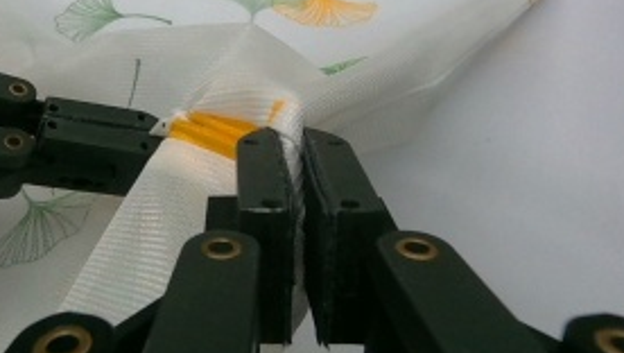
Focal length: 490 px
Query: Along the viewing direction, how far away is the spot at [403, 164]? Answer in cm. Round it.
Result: Maybe 20 centimeters.
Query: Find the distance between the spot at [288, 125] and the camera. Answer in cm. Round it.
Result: I'd estimate 11 centimeters.
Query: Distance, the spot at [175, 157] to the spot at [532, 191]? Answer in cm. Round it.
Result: I get 14 centimeters.
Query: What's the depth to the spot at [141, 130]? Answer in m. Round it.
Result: It's about 0.13 meters away.
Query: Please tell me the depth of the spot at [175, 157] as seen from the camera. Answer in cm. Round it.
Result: About 11 centimeters from the camera.
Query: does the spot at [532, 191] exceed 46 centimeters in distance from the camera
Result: Nope
